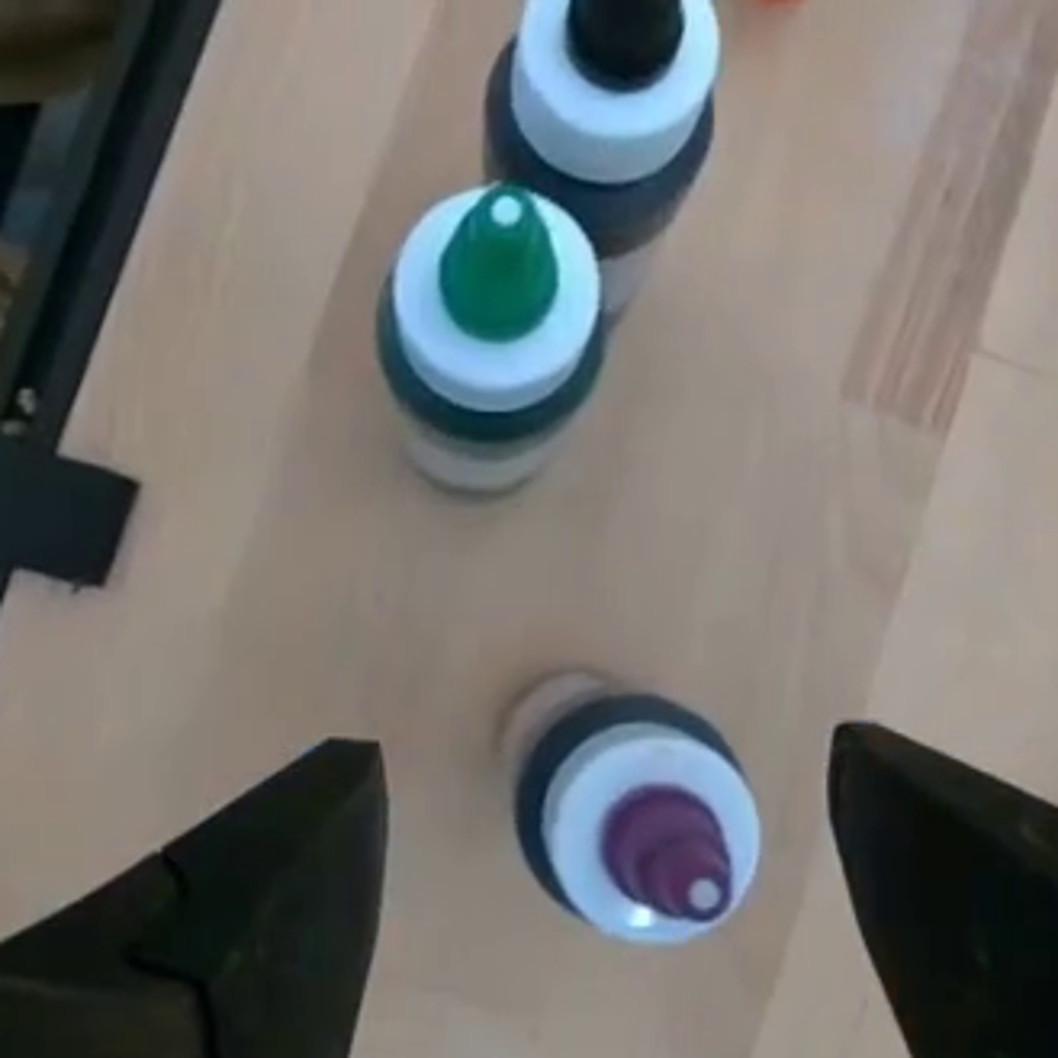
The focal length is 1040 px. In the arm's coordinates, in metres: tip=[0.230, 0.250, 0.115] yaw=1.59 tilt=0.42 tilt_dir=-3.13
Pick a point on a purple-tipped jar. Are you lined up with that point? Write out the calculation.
Purple-tipped jar: at (641, 818)
Spot straight below the gripper: (596, 742)
Error right in the picture ~ 0.005 m
Error up in the picture ~ -0.008 m
Picture right, in the arm's axes = (cos(yaw), sin(yaw)) = (cos(1.59), sin(1.59)) = (-0.019, 1.000)
Picture up, in the arm's axes = (-sin(yaw), cos(yaw)) = (-1.000, -0.019)
Move = error right * picture right + error up * picture up = 0.005 * (-0.019, 1.000) + (-0.008) * (-1.000, -0.019) = (0.008, 0.005) m
Target = tip + move = (0.230, 0.250) + (0.008, 0.005) = (0.238, 0.255) m
Distance to move = sqrt(0.008**2 + 0.005**2) = 0.009 m
Lined up (within 0.02 m)? 0.009 < 0.02, so yes
